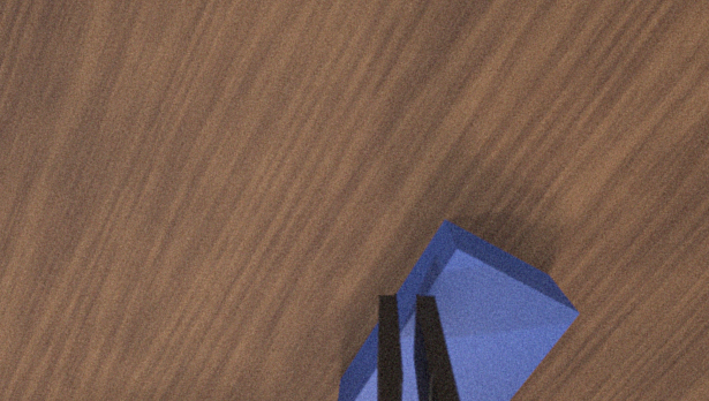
Measure how far the block at pixel <481, 332> and point <150, 242> are from each other. Report lengths in mm.
Answer: 121
How far off is the block at pixel <481, 332> from whoever took this picture, in mm?
Answer: 134
distance camera point <461, 322>
Report lengths in mm.
Answer: 133
Tell me the distance between point <461, 322> and point <370, 165>. Report lengths in mm.
Answer: 60
What's the spatial distance between point <576, 70> and point <412, 240>, in mm?
Answer: 80
